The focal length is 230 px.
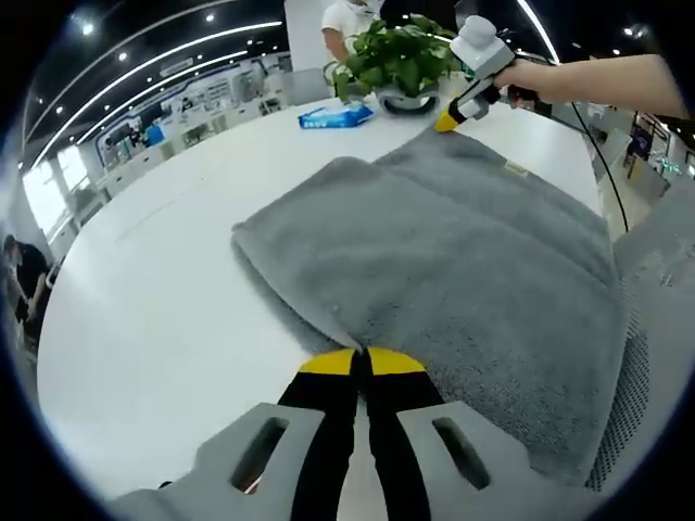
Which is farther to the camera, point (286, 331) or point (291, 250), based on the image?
point (291, 250)

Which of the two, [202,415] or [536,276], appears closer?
[202,415]

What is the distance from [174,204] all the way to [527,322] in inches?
19.48

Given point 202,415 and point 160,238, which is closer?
point 202,415

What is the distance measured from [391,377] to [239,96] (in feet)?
11.994

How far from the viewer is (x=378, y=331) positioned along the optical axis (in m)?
0.128

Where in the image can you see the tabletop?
[162, 292]

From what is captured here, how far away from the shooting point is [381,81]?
454 millimetres

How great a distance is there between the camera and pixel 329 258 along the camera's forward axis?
6.47 inches

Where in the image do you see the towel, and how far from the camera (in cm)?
(456, 271), 15.0 cm

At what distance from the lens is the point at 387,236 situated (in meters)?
0.179

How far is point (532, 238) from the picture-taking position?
169 mm

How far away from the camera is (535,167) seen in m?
0.301

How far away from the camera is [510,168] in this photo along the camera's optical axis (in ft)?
0.872

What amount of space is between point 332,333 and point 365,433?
0.061m

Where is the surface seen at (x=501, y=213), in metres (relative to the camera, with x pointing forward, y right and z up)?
(0.199, 0.148, 0.041)

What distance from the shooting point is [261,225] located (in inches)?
8.06

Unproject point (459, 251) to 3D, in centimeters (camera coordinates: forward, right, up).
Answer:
(16.4, 7.9, 0.2)

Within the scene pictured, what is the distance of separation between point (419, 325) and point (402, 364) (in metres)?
0.042
